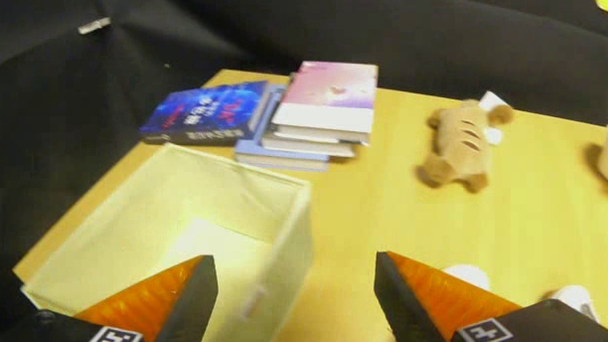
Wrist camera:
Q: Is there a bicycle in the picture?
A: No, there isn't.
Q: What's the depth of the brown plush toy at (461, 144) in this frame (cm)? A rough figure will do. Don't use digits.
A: Forty-eight centimetres
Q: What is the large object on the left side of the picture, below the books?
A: It is an open, pale cream-coloured box.
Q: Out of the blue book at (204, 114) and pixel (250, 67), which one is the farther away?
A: Pixel (250, 67)
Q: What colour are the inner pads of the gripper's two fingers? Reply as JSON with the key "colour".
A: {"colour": "orange"}
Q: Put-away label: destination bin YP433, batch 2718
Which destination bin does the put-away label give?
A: YP433
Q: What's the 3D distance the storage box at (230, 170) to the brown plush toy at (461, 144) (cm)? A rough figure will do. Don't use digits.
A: Thirty-six centimetres
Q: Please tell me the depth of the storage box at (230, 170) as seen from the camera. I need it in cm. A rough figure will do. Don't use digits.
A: Thirty-four centimetres
